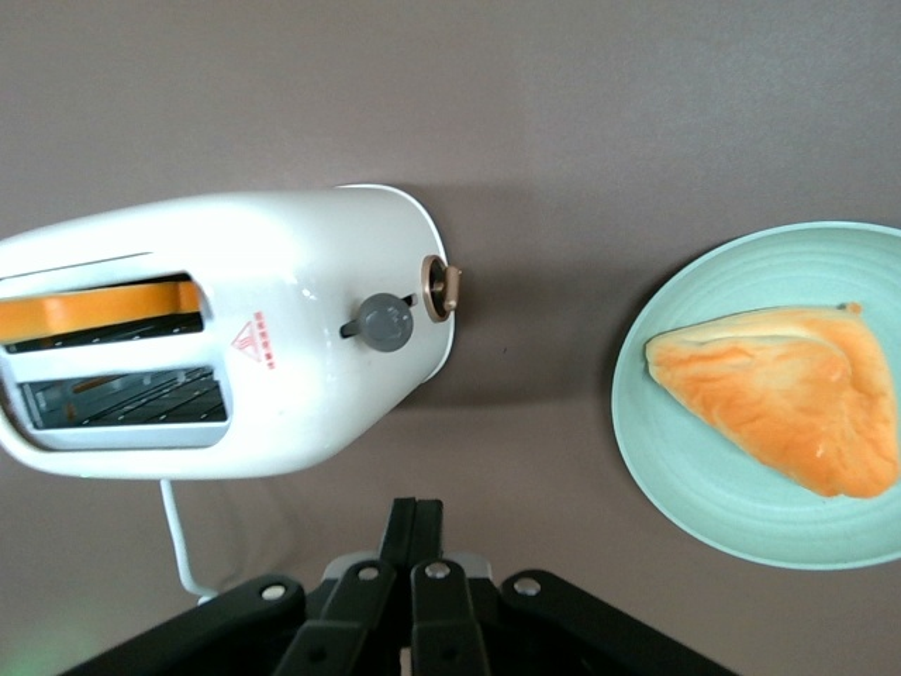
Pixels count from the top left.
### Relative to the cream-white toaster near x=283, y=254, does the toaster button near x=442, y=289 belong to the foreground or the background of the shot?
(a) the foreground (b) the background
(b) the background

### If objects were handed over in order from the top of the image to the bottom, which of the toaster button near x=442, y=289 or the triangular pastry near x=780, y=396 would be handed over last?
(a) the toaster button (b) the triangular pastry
(b) the triangular pastry

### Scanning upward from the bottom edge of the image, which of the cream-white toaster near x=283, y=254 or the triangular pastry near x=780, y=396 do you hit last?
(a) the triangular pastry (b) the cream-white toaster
(b) the cream-white toaster

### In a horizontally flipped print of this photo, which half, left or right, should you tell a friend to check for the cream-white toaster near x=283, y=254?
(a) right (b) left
(a) right

